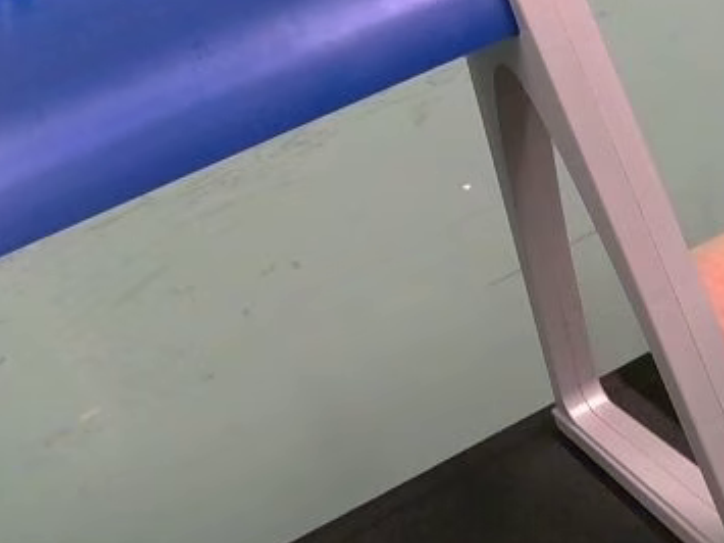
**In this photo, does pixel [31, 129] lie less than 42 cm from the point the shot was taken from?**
Yes

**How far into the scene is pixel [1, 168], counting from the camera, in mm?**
Approximately 232 mm

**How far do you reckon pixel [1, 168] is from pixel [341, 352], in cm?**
Approximately 44.6 cm

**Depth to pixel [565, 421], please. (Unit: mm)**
Approximately 361 mm

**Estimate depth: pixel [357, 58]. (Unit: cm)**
Approximately 23.6 cm

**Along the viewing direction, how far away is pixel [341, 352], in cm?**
Approximately 66.0 cm

